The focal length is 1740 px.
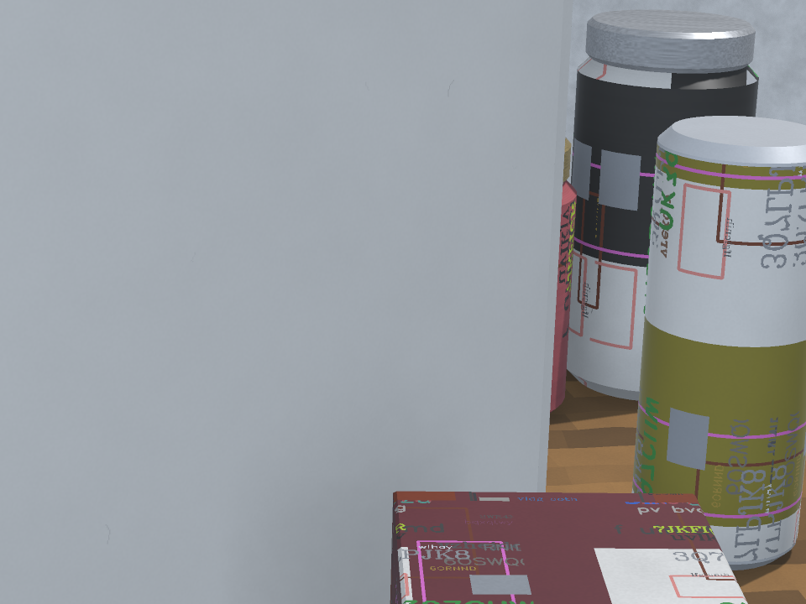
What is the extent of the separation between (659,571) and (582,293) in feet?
1.018

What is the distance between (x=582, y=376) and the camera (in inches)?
26.94

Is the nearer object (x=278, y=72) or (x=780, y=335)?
(x=278, y=72)

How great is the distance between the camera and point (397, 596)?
37.8cm

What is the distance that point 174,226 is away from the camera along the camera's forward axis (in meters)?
0.373

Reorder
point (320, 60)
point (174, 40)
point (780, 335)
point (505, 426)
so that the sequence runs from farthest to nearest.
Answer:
point (780, 335), point (505, 426), point (320, 60), point (174, 40)

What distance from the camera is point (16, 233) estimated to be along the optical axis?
348mm

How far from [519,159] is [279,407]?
89mm

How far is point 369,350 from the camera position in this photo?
0.418 meters

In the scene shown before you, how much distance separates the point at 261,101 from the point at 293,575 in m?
0.118

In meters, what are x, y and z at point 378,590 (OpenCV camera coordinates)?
(-0.006, 0.073, 0.441)

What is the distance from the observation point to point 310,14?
382mm

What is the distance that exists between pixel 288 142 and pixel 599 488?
0.820ft

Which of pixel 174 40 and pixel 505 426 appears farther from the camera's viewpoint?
pixel 505 426

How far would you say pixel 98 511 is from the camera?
378mm

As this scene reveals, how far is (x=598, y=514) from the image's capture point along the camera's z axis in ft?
1.312

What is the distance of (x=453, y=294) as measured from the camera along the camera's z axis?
0.432 meters

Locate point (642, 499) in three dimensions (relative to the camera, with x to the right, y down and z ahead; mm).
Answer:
(56, 47, 409)

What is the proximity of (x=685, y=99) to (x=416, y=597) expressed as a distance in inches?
12.83

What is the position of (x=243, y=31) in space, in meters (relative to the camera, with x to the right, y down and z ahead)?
(-0.034, -0.058, 0.372)

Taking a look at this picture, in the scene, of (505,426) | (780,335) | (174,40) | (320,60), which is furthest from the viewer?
(780,335)

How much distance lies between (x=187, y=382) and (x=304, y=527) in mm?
55

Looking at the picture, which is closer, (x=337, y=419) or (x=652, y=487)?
(x=337, y=419)
